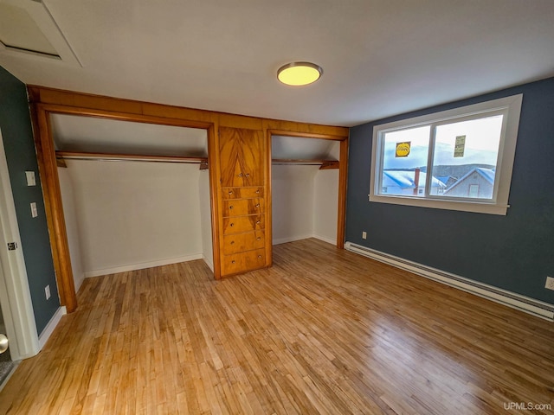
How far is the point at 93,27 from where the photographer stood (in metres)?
1.20

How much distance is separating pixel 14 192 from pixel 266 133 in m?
2.44

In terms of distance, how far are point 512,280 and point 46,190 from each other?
463 cm

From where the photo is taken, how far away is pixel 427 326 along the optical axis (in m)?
1.99

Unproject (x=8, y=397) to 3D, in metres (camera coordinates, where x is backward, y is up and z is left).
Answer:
(-1.37, -1.17, 1.66)

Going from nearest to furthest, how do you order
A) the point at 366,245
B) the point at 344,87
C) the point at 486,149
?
1. the point at 344,87
2. the point at 486,149
3. the point at 366,245

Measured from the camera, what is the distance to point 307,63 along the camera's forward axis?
1578 mm

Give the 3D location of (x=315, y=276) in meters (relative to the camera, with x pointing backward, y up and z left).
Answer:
(-3.01, -0.93, -0.52)

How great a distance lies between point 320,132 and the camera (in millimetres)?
3512

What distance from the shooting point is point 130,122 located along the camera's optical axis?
249cm

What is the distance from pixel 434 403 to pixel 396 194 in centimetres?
254

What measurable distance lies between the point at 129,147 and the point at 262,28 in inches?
96.8

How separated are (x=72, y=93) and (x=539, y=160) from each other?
4392 millimetres

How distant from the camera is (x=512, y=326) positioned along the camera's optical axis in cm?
196

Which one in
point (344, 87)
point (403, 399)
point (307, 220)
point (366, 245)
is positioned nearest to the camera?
point (403, 399)

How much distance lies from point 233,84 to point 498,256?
3.17 meters

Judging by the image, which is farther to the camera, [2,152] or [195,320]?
[195,320]

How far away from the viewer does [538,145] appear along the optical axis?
2.05 m

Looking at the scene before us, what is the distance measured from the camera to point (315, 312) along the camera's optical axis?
7.25 ft

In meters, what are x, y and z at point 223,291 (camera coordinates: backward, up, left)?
(-2.63, -1.00, 0.63)

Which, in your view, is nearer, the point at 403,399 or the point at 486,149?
the point at 403,399

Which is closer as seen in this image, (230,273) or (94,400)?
(94,400)

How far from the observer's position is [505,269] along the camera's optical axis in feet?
7.53
